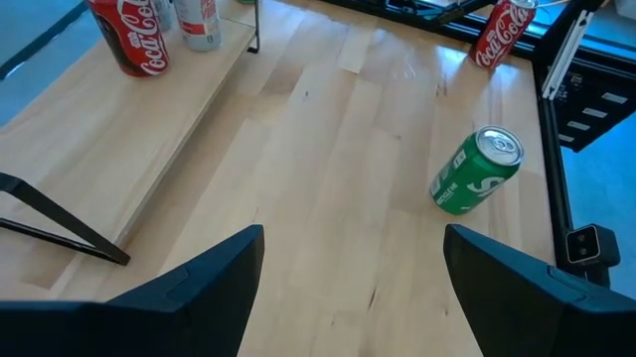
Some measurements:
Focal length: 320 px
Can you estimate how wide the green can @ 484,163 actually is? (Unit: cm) 6.0
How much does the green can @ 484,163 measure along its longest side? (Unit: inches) 4.9
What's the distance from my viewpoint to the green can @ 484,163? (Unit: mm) 346
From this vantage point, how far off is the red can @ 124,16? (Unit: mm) 368
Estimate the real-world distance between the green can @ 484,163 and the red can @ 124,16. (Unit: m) 0.439
